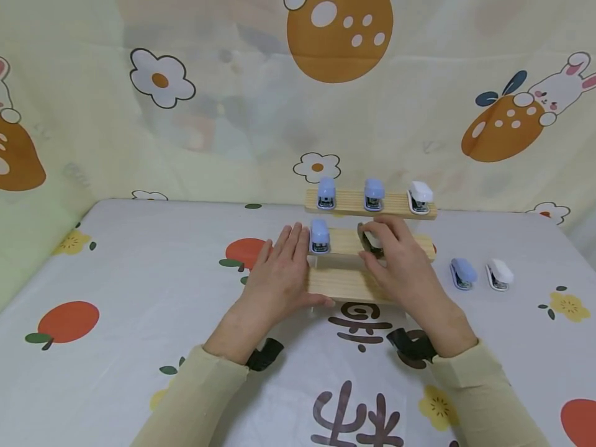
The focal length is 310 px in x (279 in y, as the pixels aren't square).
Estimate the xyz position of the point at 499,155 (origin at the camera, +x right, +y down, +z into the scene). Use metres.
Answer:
(0.373, -0.139, 0.547)

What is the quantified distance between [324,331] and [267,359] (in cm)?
11.1

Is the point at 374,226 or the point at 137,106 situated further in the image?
the point at 137,106

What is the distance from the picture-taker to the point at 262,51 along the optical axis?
16.15 inches

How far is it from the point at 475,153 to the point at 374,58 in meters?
0.291

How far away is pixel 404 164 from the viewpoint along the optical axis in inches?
22.13

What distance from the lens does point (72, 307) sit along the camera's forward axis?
0.498 meters

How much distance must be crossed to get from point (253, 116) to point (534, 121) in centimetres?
46.2

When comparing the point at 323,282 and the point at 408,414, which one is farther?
the point at 323,282

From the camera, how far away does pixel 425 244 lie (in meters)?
0.436

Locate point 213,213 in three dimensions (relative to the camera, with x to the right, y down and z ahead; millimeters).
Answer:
(-180, -24, 664)

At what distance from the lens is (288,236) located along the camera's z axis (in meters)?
0.465

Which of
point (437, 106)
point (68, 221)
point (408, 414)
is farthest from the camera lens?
point (68, 221)

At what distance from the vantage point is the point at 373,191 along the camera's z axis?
17.07 inches

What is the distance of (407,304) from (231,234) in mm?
385

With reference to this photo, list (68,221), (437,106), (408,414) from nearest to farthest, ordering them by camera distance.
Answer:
1. (408,414)
2. (437,106)
3. (68,221)

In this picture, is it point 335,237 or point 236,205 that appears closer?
point 335,237

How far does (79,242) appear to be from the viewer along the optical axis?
0.594 meters

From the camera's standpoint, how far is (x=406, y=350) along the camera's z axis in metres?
0.379

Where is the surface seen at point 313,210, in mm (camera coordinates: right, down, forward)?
(24, -22, 461)

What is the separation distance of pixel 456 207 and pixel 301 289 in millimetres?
443

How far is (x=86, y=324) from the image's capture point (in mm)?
476

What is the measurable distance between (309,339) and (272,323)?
12.1cm
